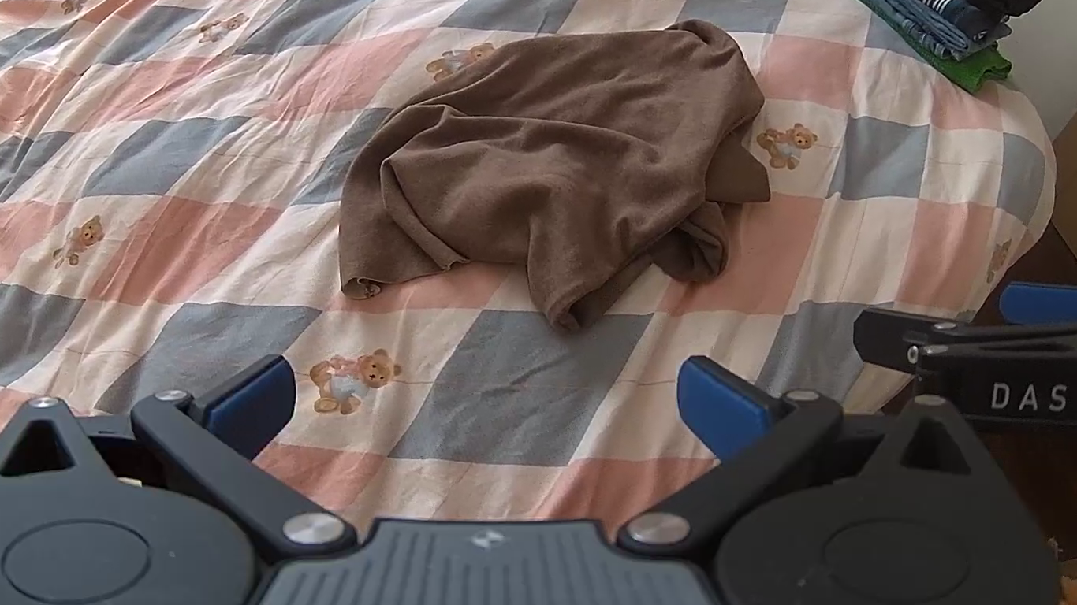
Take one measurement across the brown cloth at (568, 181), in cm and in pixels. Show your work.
True size ~ 39.0 cm
Edges: (341, 205), (758, 162)
Size in the image = sqrt((758 - 341)**2 + (205 - 162)**2) = 419 px
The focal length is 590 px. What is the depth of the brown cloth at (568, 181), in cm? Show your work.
Distance = focal length * true size / size in the image = 590 * 39.0 / 419 = 54.9 cm
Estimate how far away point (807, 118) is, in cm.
57.6
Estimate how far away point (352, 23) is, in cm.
70.9
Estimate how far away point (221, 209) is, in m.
0.556
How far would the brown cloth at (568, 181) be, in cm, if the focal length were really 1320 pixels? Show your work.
Distance = focal length * true size / size in the image = 1320 * 39.0 / 419 = 122.9 cm
